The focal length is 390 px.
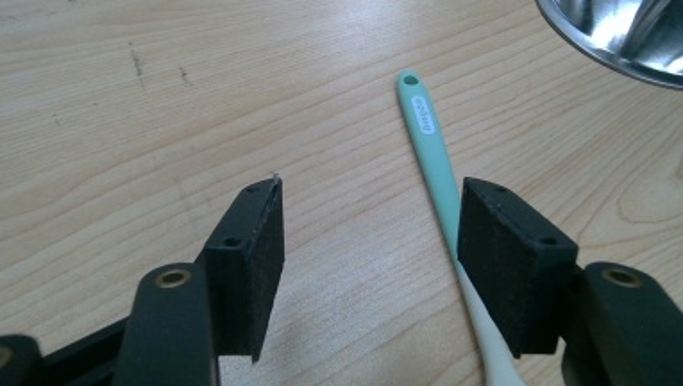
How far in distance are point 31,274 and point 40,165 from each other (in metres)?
0.053

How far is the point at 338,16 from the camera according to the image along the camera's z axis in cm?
23.3

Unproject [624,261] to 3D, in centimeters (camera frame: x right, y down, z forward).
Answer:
(11.6, 2.8, 16.1)

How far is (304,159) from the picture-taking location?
17.9 cm

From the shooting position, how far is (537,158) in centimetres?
18.6

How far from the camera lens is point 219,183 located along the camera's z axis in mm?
170

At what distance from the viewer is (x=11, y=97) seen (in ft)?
0.620

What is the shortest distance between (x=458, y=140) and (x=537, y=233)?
0.396 ft

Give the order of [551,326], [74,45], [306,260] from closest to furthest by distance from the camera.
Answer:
[551,326]
[306,260]
[74,45]

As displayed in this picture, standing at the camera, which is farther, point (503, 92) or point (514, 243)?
point (503, 92)

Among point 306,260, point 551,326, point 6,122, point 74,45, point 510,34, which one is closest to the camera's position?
point 551,326

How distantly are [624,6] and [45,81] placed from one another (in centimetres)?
33.0

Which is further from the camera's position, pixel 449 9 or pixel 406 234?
pixel 449 9

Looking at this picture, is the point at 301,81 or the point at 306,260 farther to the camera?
the point at 301,81

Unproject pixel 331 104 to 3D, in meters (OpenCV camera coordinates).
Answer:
(-0.005, -0.045, 0.197)

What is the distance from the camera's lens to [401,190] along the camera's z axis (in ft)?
0.567

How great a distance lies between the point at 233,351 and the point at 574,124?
198mm

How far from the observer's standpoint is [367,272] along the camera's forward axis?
0.153 metres

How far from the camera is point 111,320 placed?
13.9cm

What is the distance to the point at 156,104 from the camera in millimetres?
191

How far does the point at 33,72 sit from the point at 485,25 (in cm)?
25.7

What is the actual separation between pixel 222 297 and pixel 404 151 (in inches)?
5.11

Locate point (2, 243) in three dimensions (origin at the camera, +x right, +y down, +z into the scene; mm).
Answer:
(-135, 20, 151)
